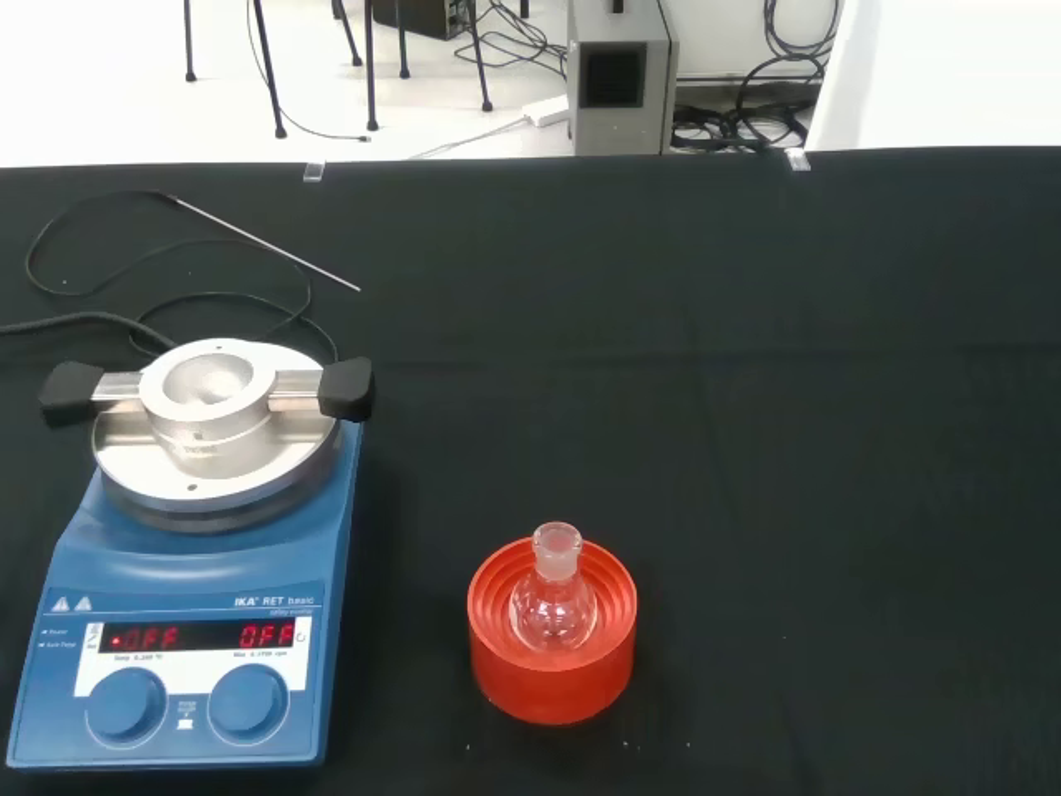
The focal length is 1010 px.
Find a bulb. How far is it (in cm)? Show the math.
Pixel: (554, 604)
Edge pixels: (552, 523), (552, 650)
Apparent size = 650 − 523 = 127 px
True size ≈ 7.1 cm
Distance from the camera = focal length × true size / apparent size = 1010 × 7.1 / 127 = 56.5 cm
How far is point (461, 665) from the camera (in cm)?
58.3
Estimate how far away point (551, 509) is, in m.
0.676
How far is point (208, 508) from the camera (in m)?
0.566
